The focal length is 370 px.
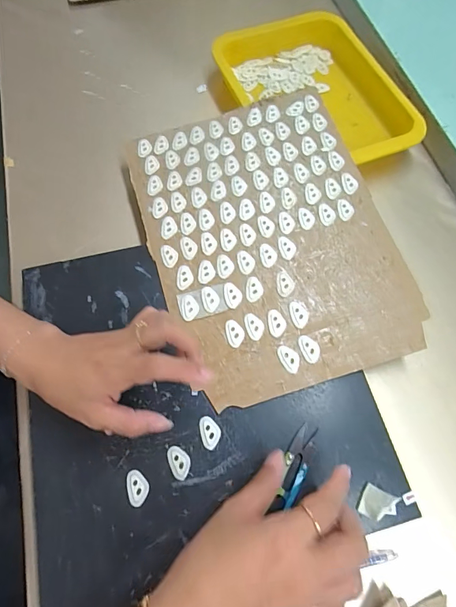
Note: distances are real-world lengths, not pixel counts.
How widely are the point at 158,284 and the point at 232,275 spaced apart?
0.251 ft

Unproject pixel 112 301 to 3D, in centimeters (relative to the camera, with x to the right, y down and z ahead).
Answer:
(-11.6, -0.4, 36.9)

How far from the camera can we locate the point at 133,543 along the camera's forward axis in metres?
0.305

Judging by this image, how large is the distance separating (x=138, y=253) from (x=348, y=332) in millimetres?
225

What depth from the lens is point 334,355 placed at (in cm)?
35.3

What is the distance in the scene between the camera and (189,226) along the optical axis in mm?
391

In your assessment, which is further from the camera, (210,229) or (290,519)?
(210,229)

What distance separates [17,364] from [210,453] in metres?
0.176

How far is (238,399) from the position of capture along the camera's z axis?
34.2 cm

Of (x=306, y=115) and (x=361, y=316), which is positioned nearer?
(x=361, y=316)

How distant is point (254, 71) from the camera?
506mm

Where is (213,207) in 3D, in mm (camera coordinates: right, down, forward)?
(-16, -106, 397)

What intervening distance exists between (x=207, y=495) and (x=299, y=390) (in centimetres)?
11.7

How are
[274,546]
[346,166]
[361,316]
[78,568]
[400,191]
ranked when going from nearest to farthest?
[274,546], [78,568], [361,316], [346,166], [400,191]

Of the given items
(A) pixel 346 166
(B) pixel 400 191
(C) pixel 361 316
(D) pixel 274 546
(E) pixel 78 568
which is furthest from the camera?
(B) pixel 400 191

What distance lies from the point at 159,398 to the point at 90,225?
0.221 metres

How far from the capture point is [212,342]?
1.168ft

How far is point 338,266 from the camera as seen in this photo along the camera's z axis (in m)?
0.376

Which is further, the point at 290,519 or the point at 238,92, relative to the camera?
the point at 238,92

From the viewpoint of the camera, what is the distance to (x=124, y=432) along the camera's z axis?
0.284 m

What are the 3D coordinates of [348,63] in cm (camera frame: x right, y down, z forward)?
(16.6, -33.6, 50.1)

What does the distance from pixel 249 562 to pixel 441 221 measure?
413 millimetres

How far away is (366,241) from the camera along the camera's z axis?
38.6 cm
